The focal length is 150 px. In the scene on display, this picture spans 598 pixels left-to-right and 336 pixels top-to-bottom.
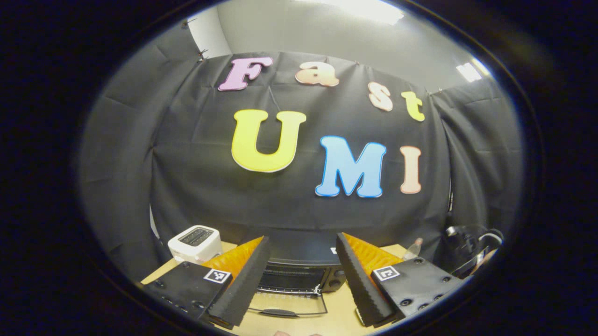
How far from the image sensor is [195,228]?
17.49 inches

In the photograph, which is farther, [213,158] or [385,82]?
[385,82]

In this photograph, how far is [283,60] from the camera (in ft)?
2.25

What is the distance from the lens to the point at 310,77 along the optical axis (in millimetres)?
686

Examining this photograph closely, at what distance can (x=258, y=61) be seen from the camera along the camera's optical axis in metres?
0.68

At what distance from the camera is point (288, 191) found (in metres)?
0.66

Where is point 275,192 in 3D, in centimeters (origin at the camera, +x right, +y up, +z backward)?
(-10.9, -10.8, -65.0)

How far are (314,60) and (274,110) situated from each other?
51.1 cm

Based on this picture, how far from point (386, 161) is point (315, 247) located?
579mm

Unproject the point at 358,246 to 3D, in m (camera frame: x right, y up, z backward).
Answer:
(0.052, -0.076, -0.110)

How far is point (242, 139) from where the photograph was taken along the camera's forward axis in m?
0.64

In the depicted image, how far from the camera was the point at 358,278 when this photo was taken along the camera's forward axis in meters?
0.07

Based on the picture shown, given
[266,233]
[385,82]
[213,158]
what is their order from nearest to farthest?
1. [266,233]
2. [213,158]
3. [385,82]

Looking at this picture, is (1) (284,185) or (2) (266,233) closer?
(2) (266,233)

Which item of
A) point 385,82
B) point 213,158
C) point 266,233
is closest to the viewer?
point 266,233

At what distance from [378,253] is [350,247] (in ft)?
0.09

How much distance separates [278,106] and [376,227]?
0.86 metres

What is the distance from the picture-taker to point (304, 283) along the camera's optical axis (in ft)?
1.24

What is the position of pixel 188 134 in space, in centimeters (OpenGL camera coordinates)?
(-58.4, 21.6, -59.7)

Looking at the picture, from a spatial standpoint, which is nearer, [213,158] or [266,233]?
[266,233]

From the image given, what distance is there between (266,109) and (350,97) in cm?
45.7

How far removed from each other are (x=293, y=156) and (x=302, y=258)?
1.518 ft

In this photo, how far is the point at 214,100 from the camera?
633mm
